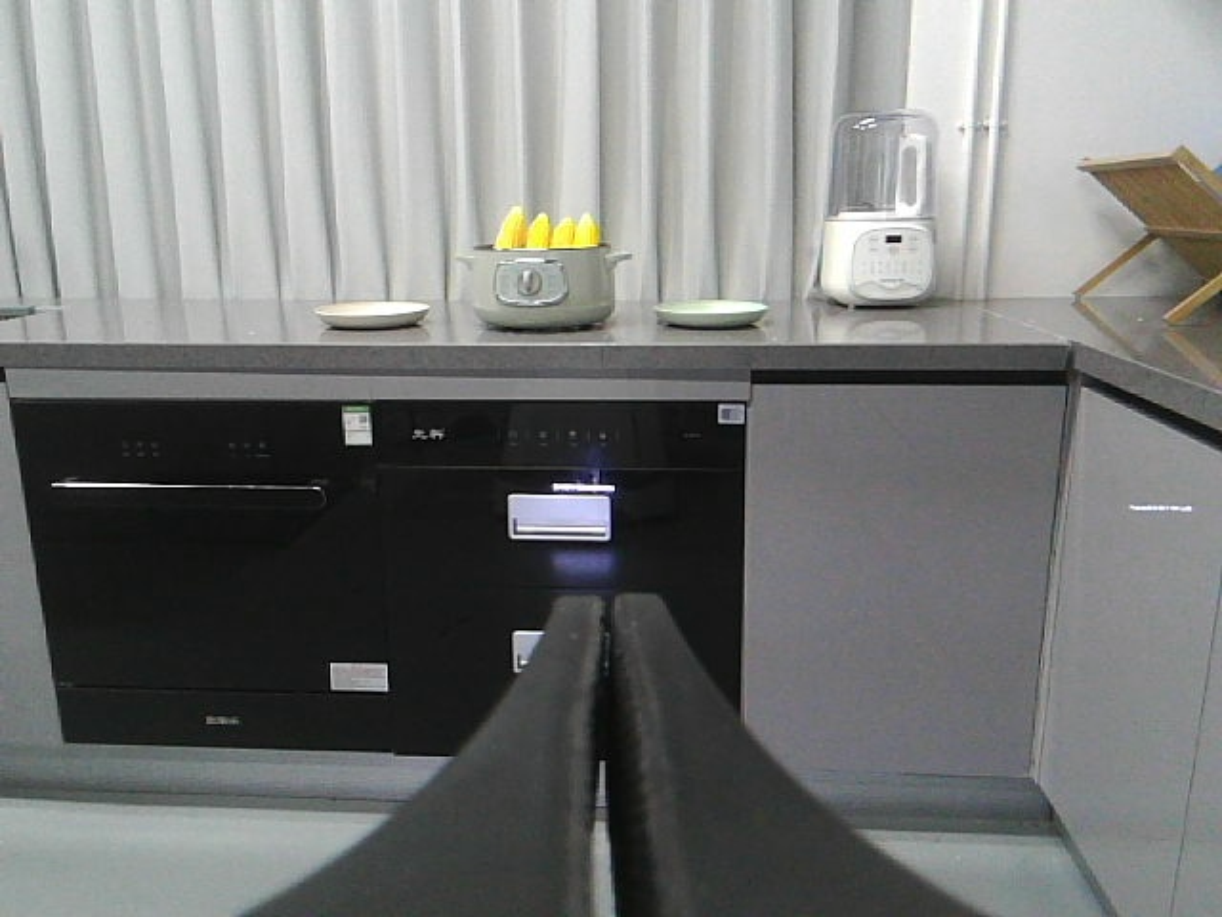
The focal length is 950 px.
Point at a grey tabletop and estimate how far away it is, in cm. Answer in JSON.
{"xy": [917, 352], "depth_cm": 138.7}
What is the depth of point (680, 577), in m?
1.508
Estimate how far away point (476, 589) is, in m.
1.536
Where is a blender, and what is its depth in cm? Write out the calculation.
Position in the image: (877, 213)
Endpoints: (827, 208), (932, 208)
Size in the image = 932 - 827 = 105 px
Physical size: about 21.2 cm
Distance = focal length * physical size / size in the image = 950 * 21.2 / 105 = 191.8 cm
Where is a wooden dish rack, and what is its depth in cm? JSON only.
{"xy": [1156, 230], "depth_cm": 180.2}
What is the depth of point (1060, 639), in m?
1.435
